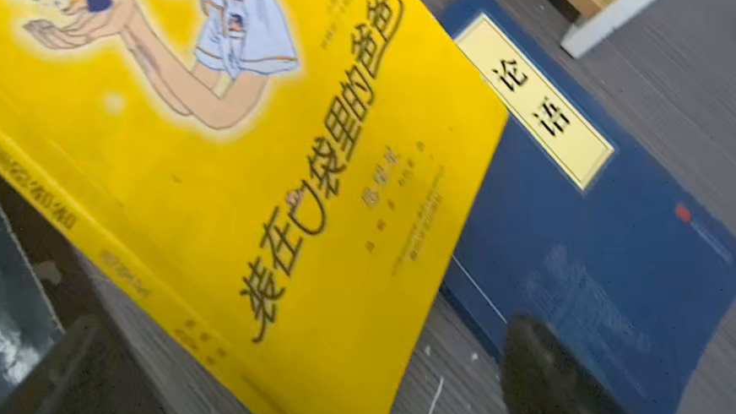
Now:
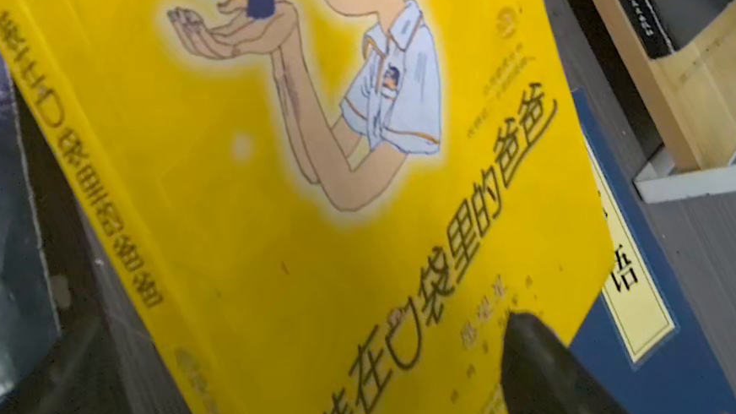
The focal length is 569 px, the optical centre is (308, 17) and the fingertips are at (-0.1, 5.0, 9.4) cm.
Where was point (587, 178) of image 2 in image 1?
[455, 51]
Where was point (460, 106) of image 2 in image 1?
[307, 27]
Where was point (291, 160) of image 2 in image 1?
[161, 103]
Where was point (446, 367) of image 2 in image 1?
[355, 226]
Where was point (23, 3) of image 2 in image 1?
out of view
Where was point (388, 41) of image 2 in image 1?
out of view
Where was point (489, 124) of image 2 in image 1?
[340, 34]
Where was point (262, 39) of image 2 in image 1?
[109, 24]
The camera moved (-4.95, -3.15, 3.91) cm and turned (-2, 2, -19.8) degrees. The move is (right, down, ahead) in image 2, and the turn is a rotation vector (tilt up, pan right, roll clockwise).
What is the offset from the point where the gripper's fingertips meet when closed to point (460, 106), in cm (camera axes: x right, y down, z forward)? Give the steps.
Same point in image 1: (307, 27)
Lens distortion: small
Corrected for the turn = (307, 27) rotated by (2, -2, 19.8) degrees = (288, 3)
Shift in x = 288 - 460 = -172 px
Pixels from centre = 288 - 308 = -20 px
Depth = (focal length · move right - pixels from centre · move ahead) / shift = (569 · (-4.95) - (-20) · 3.91) / (-172) = (-2816.55 - (-78.2)) / (-172) = -2738.35 / (-172) = 15.9 cm
Right of the camera ≈ 4.3 cm
Down from the camera ≈ 2.3 cm
From the fingertips = (right, down, depth) - fingertips = (4.3, 2.3, 15.9) - (-0.1, 5.0, 9.4) = (4.4, -2.7, 6.5) cm
Is that point where the fingertips would close? no
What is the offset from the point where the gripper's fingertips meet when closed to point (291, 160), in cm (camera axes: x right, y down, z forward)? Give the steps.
Same point in image 1: (161, 103)
Lens distortion: small
Corrected for the turn = (161, 103) rotated by (2, -2, 19.8) degrees = (123, 25)
Shift in x = 123 - 291 = -168 px
Pixels from centre = 123 - 308 = -185 px
Depth = (focal length · move right - pixels from centre · move ahead) / shift = (569 · (-4.95) - (-185) · 3.91) / (-168) = (-2816.55 - (-723.35)) / (-168) = -2093.2 / (-168) = 12.5 cm
Right of the camera ≈ -0.4 cm
Down from the camera ≈ 2.9 cm
From the fingertips = (right, down, depth) - fingertips = (-0.4, 2.9, 12.5) - (-0.1, 5.0, 9.4) = (-0.3, -2.1, 3.1) cm
Is that point where the fingertips would close? no
